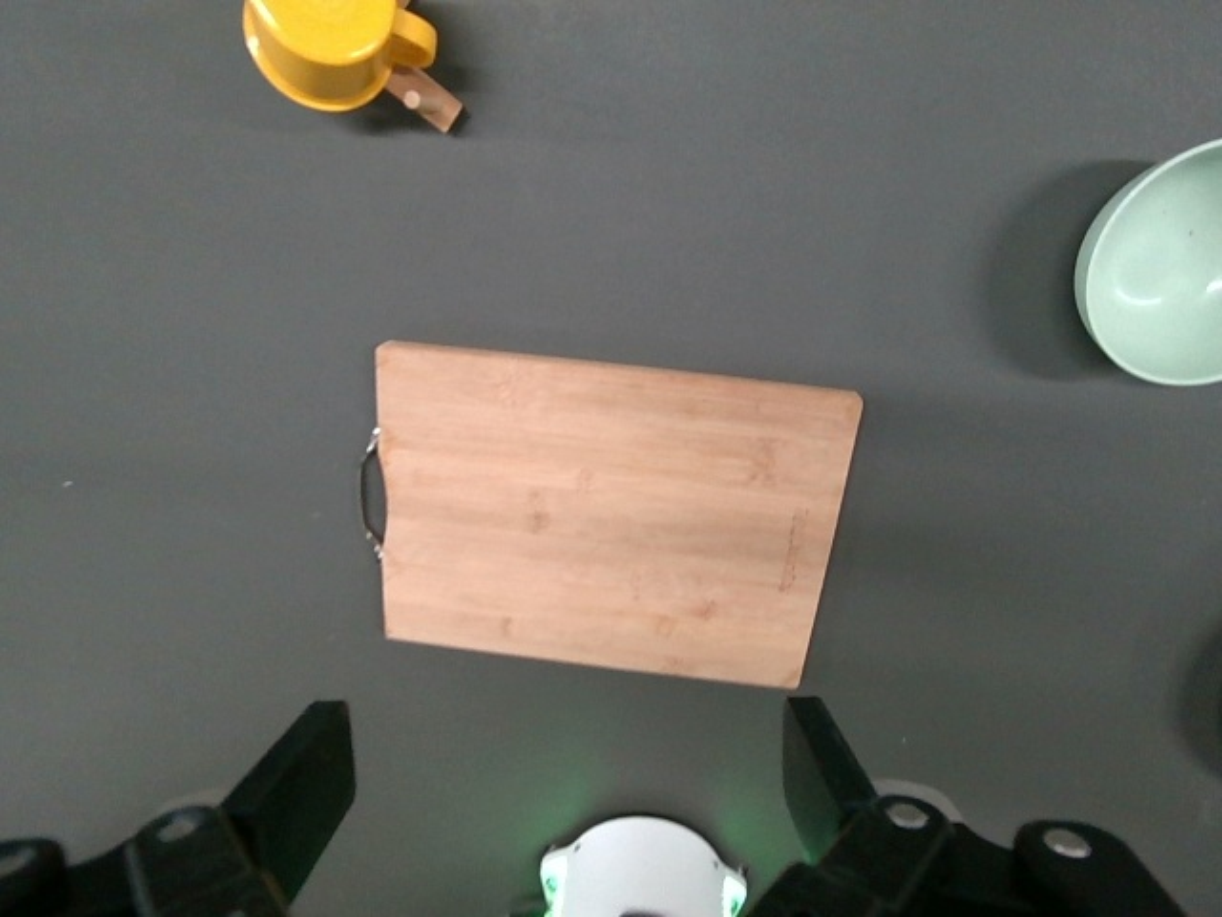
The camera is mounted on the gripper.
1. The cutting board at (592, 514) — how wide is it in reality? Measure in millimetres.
Roughly 325 mm
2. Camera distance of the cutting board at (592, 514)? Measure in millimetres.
Roughly 535 mm
